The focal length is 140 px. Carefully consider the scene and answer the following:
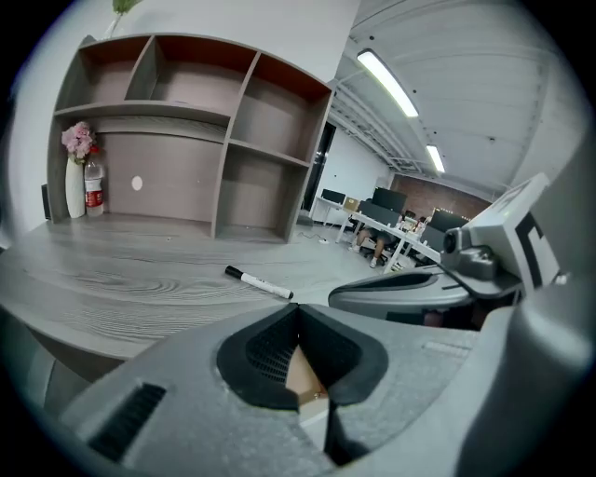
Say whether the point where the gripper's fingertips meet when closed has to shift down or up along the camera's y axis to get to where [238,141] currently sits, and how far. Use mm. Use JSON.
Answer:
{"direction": "up", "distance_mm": 292}

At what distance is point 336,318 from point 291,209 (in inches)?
17.68

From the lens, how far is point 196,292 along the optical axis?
20.2 centimetres

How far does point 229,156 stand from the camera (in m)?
0.40

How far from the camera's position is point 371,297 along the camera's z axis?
90 mm

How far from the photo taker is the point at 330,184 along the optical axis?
3.72 meters

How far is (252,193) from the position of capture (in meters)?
0.49

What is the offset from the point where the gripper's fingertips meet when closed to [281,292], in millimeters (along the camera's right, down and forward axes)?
(-40, 55, 152)

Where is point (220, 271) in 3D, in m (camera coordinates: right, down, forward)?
(-0.164, 0.074, 0.270)

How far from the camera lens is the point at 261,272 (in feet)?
1.02

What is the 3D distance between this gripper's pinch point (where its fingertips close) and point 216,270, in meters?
0.24

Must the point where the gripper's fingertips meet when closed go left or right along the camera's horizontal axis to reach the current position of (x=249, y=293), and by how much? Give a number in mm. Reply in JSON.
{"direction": "left", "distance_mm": 99}

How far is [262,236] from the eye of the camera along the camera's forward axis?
49.3cm

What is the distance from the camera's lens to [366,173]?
405.8cm

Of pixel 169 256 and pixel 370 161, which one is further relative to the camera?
pixel 370 161

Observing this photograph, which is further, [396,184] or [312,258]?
[396,184]

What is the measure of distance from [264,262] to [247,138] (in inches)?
16.03

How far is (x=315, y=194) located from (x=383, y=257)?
2.26m

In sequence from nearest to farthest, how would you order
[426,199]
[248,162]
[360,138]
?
[248,162] → [360,138] → [426,199]

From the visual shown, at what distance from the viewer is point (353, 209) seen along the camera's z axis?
2.57 meters

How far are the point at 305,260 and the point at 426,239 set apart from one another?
6.570 ft

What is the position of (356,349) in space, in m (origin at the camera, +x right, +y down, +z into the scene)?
(0.025, 0.050, 0.049)

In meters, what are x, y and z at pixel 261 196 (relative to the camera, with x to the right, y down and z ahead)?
(-0.140, -0.153, 0.513)

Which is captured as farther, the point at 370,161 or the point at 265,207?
the point at 370,161

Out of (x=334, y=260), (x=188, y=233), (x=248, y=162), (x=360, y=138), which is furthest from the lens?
(x=360, y=138)

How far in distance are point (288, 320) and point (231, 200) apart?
0.48 metres

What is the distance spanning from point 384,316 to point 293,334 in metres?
0.07
